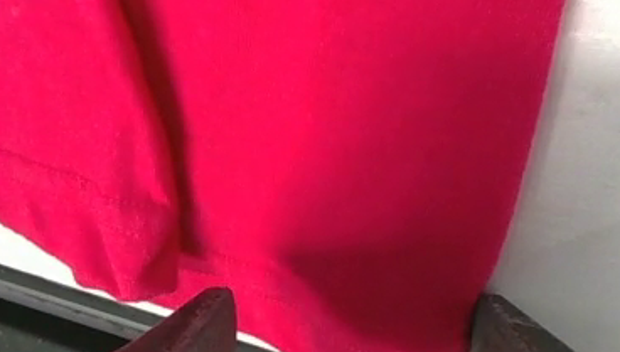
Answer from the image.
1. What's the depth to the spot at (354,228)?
approximately 13.9 cm
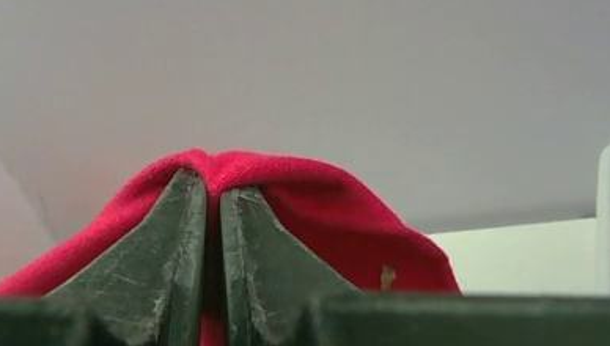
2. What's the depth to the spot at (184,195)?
approximately 11.8 cm
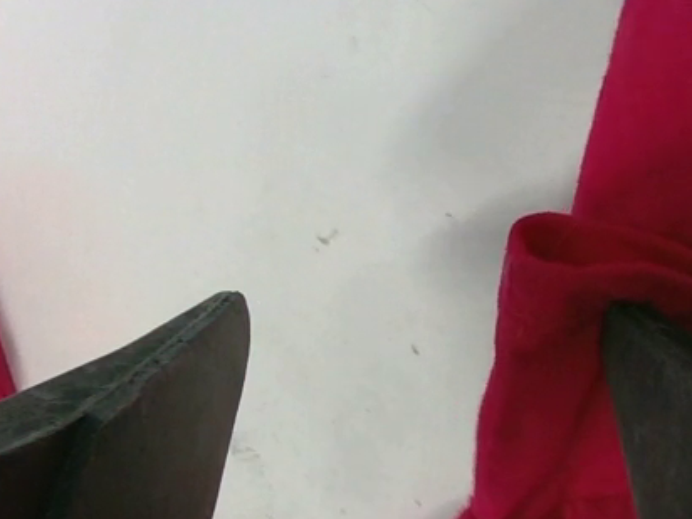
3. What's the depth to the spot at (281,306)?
approximately 22.1 cm
